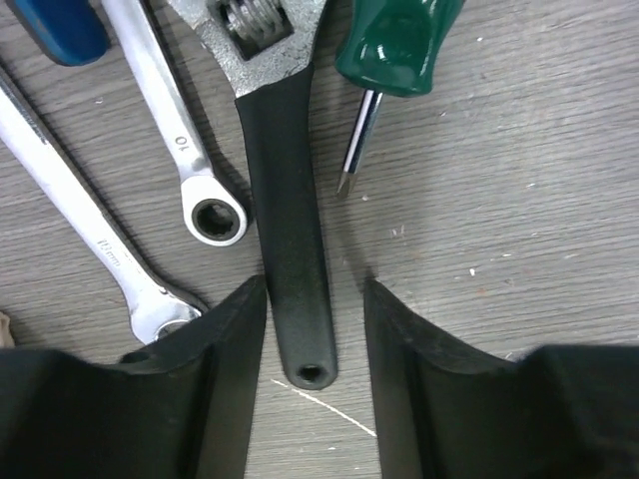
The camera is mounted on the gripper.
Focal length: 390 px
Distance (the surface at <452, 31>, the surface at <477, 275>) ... 8.4 cm.
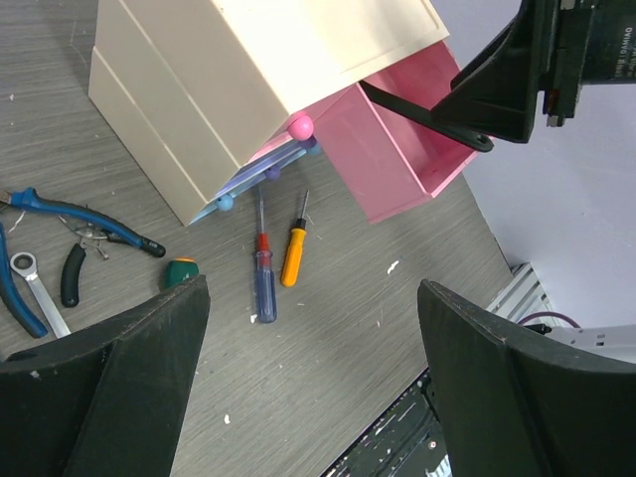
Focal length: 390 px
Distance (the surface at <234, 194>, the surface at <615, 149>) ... 60.9 cm.
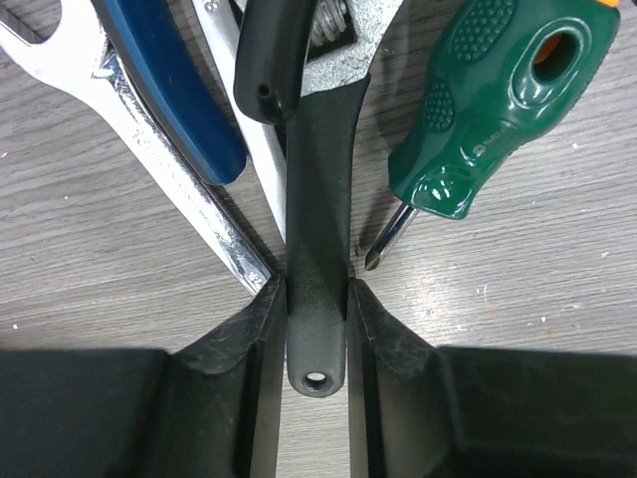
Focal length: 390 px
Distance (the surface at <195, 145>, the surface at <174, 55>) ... 2.4 cm.
